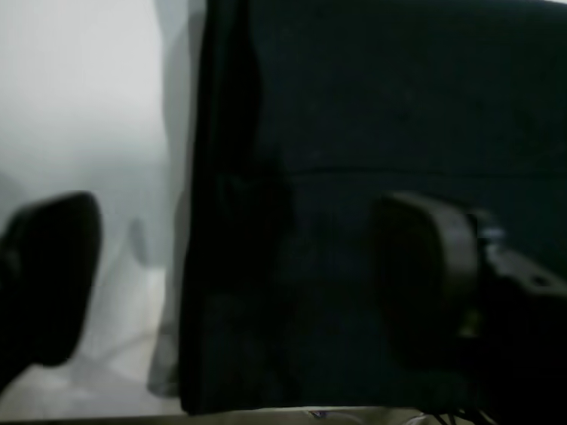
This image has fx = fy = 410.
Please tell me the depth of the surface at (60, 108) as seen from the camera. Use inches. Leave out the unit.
5.5
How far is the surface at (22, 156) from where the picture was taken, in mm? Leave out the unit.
140
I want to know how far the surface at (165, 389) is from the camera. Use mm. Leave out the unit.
159
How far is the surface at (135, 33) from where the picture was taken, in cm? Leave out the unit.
14.2
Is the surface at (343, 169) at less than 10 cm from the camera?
No
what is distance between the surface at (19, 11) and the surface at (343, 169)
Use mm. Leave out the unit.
124
